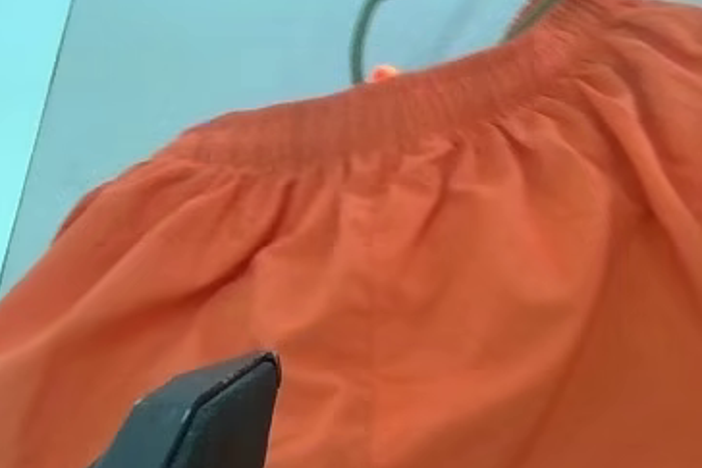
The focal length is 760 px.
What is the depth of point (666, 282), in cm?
24.2
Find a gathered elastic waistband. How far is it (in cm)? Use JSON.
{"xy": [373, 116], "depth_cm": 30.3}
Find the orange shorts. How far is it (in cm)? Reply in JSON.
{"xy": [531, 262], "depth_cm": 25.5}
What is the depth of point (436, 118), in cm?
30.0
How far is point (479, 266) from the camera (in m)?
0.26
